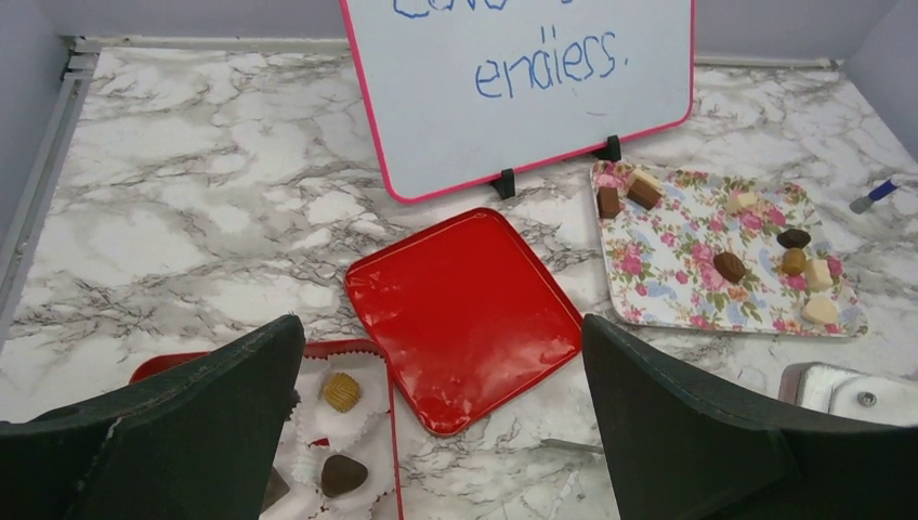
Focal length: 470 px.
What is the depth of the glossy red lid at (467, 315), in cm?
46.5
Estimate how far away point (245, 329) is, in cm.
41.4
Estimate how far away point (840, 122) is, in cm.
71.0
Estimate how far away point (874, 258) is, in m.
0.58
